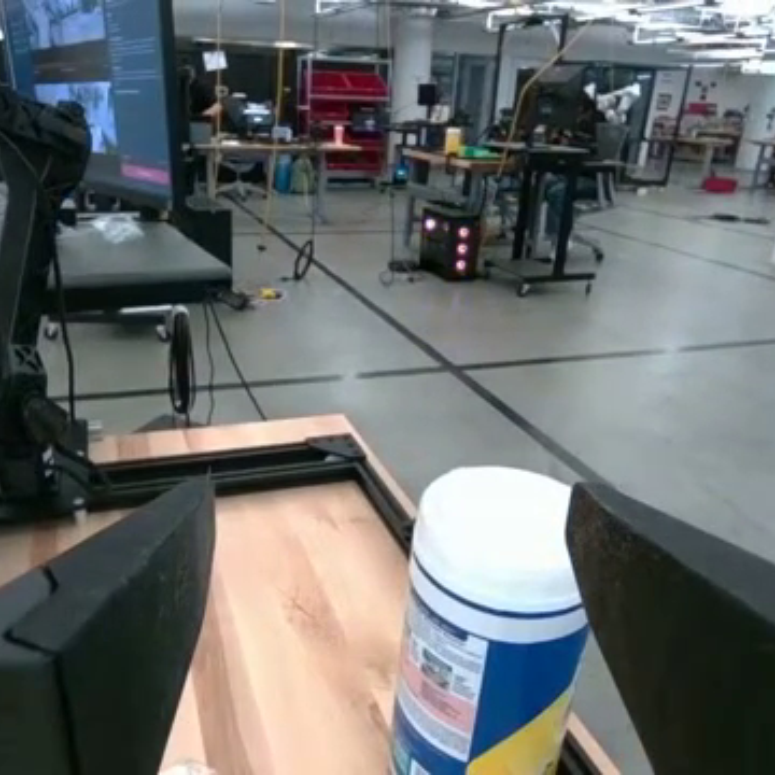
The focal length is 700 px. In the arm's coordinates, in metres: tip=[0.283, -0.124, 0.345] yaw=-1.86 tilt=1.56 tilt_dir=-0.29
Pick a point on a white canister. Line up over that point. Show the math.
White canister: pixel (498, 627)
Spot straight below the gripper: below the picture
Offset right in the picture ≈ 0.089 m
Offset up in the picture ≈ 0.201 m
Picture right, in the arm's axes = (cos(yaw), sin(yaw)) = (cos(-1.86), sin(-1.86)) = (-0.285, -0.958)
Picture up, in the arm's axes = (-sin(yaw), cos(yaw)) = (0.958, -0.285)
Move = offset right · picture right + offset up · picture up = 0.089 · (-0.285, -0.958) + 0.201 · (0.958, -0.285) = (0.167, -0.143) m
Target = tip + move = (0.283, -0.124) + (0.167, -0.143) = (0.450, -0.267) m
Length of the move = √(0.167² + (-0.143)²) = 0.220 m
Already lined up (within 0.02 m)? 0.220 ≥ 0.02, so no
